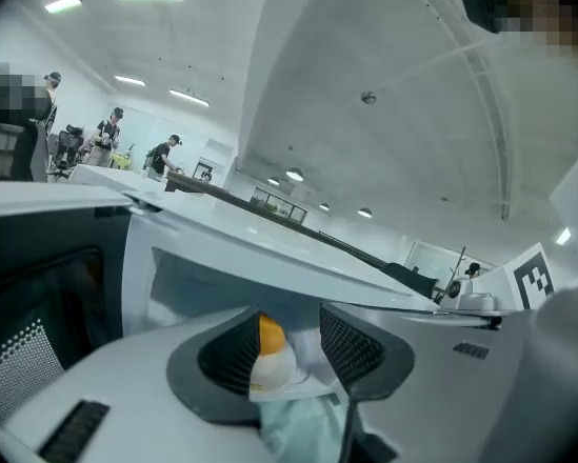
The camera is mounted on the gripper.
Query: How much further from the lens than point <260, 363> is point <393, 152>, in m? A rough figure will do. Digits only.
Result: 2.1
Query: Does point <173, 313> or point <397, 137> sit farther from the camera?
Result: point <397, 137>
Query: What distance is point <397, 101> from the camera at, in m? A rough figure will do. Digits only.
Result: 1.5
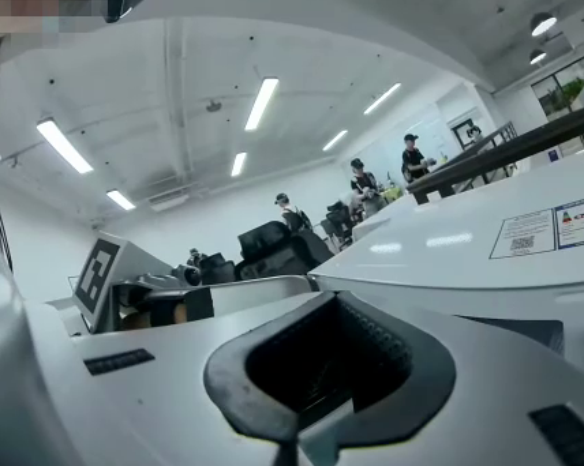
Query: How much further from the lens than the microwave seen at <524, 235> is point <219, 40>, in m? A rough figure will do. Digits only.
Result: 1.7
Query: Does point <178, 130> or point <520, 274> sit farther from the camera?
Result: point <178, 130>
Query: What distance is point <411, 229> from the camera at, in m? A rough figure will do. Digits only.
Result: 0.3
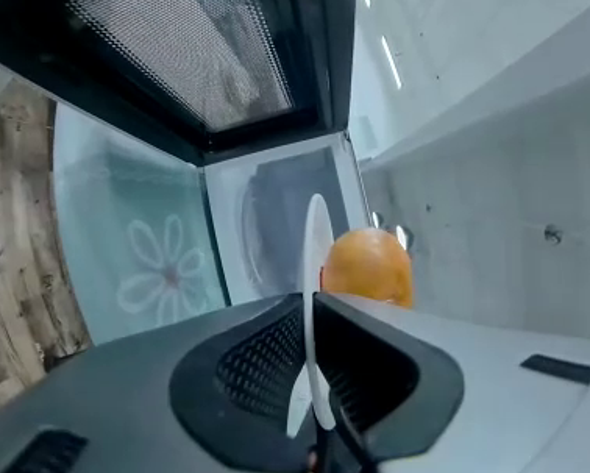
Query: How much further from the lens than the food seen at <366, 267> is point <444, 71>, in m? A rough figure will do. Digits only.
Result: 2.4
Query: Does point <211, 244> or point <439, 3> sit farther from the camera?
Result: point <439, 3>
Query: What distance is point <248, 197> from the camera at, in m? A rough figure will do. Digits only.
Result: 0.3
